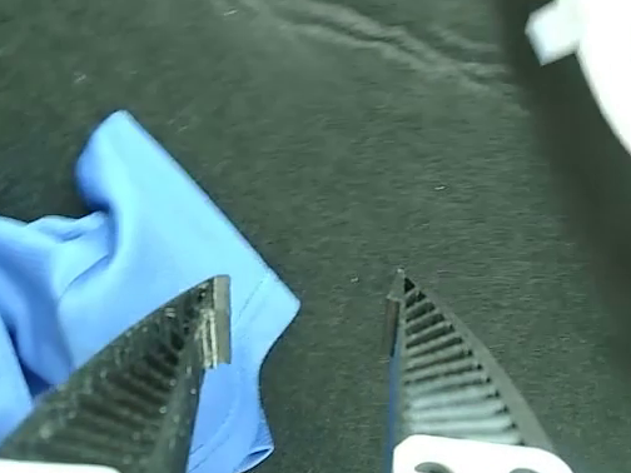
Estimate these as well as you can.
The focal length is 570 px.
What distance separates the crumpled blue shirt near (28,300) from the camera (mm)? 197 mm.
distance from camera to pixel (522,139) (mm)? 212 mm.
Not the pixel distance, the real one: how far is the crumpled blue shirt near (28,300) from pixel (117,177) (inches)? 2.2 in.
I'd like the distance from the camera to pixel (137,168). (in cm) 19.7 cm.
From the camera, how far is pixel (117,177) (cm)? 19.3 cm.
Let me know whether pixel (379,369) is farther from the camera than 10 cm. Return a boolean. True
